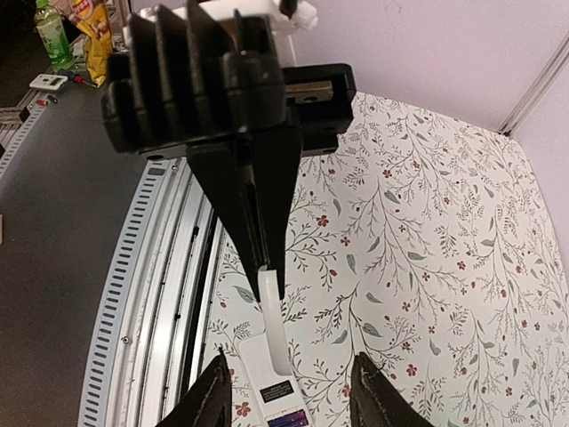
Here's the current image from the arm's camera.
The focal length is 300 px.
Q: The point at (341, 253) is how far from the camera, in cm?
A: Approximately 43.2 cm.
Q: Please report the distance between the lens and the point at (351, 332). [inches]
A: Close to 14.7 in.
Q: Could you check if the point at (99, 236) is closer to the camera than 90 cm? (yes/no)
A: yes
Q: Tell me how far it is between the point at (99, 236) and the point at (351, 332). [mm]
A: Straight line: 386 mm.
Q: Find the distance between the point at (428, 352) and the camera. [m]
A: Estimated at 0.366 m.
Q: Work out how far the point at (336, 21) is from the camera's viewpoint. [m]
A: 0.547 m.
